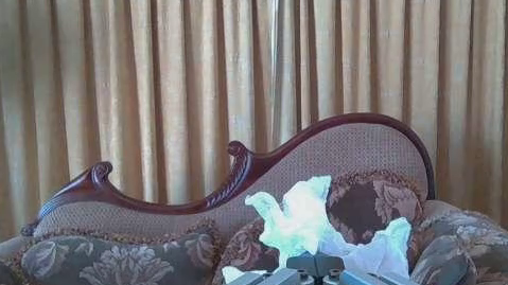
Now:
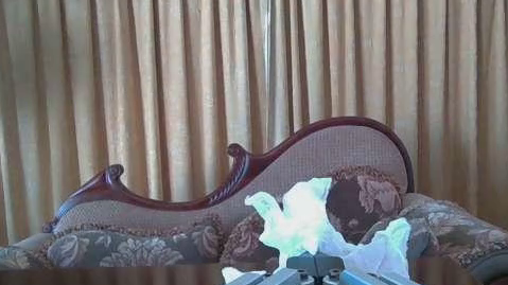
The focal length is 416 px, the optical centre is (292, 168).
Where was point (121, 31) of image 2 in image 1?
[115, 15]
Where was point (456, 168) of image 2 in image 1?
[478, 172]
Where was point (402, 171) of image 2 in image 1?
[422, 175]
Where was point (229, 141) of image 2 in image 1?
[231, 138]
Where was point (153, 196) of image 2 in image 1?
[147, 197]
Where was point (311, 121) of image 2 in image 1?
[320, 117]
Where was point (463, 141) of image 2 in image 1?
[487, 142]
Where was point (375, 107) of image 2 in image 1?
[392, 103]
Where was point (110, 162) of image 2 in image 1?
[102, 158]
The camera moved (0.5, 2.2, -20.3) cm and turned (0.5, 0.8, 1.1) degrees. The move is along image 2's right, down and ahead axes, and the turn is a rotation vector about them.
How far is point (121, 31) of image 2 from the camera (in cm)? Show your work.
Match in image 1: (115, 15)
Lens distortion: small
With the camera's turn undone = (115, 15) rotated by (-0.5, -0.8, -1.1) degrees = (106, 22)
Disparity in x = 106 − 121 = -15 px
Pixels from centre = 106 − 292 = -186 px
Depth = (focal length × move right − pixels from centre × move ahead) ÷ disparity = (416 × 0.5 − (-186) × (-20.3)) ÷ (-15) = (208 − 3775.8) ÷ (-15) = -3567.8 ÷ (-15) = 237.9 cm
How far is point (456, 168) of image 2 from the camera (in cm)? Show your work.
Match in image 1: (478, 172)
Lens distortion: small
With the camera's turn undone = (478, 172) rotated by (-0.5, -0.8, -1.1) degrees = (471, 172)
Disparity in x = 471 − 456 = 15 px
Pixels from centre = 471 − 292 = 179 px
Depth = (focal length × move right − pixels from centre × move ahead) ÷ disparity = (416 × 0.5 − 179 × (-20.3)) ÷ 15 = (208 − (-3633.7)) ÷ 15 = 3841.7 ÷ 15 = 256.1 cm
